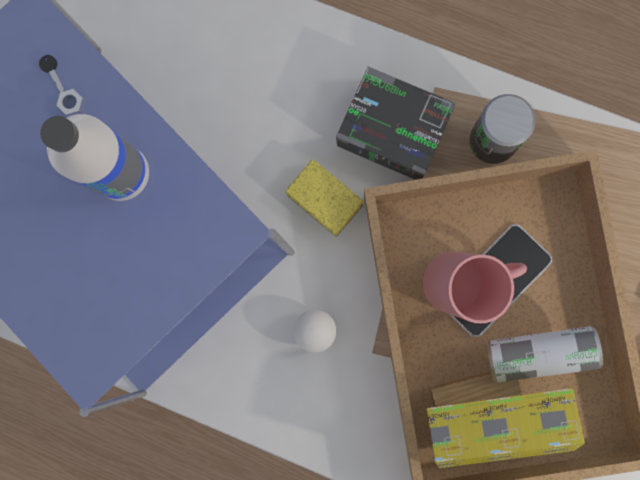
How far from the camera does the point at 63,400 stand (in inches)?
79.35

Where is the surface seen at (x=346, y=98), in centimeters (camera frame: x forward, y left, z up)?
(115.6, -3.7, 19.7)

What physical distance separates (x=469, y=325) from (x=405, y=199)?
0.19 metres

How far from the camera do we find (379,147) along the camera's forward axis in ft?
3.56

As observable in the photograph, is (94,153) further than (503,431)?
No

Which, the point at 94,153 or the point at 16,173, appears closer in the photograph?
the point at 94,153

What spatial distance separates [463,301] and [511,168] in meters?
0.19

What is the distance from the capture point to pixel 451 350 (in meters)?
1.11

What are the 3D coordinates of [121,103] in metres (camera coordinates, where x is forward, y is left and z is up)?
(0.920, 0.221, 0.152)

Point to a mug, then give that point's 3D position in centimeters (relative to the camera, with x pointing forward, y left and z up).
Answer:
(471, 285), at (110.0, -20.1, -6.0)

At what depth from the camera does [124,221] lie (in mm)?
907

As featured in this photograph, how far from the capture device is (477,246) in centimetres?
112.1

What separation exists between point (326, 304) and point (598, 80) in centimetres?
122.3

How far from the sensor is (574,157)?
1.05 metres

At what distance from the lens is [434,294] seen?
3.440 ft

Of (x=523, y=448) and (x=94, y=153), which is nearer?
(x=94, y=153)

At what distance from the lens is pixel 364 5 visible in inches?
81.82

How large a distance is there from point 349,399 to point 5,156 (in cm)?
53.2

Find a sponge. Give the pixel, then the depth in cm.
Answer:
(324, 197), 110.4 cm
